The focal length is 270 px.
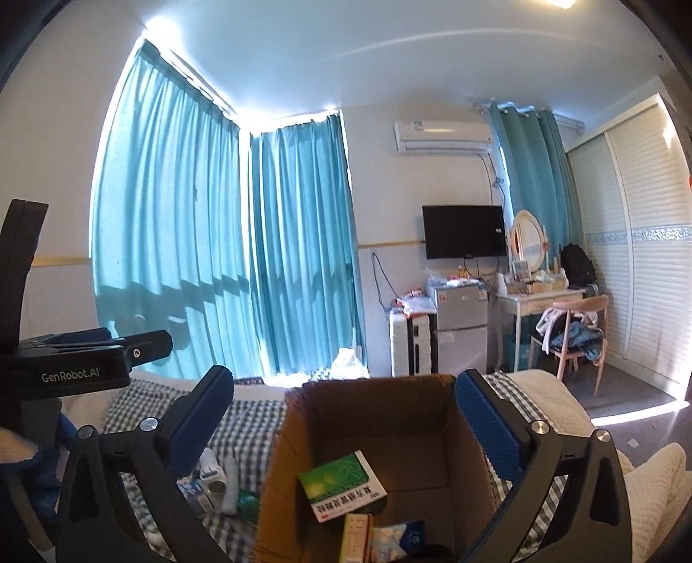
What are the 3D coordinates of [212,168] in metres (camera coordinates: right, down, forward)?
(-0.980, -0.909, 1.662)

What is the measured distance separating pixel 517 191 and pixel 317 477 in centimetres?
253.8

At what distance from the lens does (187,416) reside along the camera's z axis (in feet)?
0.237

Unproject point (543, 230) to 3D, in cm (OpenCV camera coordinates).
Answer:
(178.3, -54.1, 187.3)

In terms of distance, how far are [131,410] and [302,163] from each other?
2.313 m

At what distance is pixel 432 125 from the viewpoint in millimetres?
1863

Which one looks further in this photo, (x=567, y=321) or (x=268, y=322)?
(x=268, y=322)

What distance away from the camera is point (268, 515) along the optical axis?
0.641 ft

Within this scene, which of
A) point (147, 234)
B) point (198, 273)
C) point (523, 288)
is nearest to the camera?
point (147, 234)

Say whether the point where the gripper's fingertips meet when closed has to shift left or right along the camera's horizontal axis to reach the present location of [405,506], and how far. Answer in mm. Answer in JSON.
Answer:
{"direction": "right", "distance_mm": 86}

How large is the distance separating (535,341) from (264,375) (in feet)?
7.497

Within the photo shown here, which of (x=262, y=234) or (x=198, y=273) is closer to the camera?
(x=198, y=273)

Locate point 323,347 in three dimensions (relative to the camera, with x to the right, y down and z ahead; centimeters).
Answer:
(-18.9, 50.8, 237.1)

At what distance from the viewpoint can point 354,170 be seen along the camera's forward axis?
7.028ft

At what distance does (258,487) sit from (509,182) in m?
2.609

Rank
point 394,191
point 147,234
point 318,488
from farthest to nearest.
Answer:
1. point 394,191
2. point 147,234
3. point 318,488

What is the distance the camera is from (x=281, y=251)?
7.668 ft

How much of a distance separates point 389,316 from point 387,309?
0.197 meters

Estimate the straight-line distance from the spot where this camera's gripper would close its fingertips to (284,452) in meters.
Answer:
0.223

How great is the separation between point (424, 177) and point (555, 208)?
1333mm

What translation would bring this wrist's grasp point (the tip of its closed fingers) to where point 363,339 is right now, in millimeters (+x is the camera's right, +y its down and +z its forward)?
(155, 375, 2130)

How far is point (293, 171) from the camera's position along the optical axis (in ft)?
7.406

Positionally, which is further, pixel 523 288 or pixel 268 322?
pixel 268 322

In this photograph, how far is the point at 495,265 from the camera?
203.4 centimetres

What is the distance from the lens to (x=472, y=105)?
1929 millimetres

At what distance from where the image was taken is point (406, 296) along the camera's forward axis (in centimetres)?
199.9

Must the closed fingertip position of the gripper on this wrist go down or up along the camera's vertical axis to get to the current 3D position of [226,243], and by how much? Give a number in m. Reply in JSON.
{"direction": "up", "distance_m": 0.405}
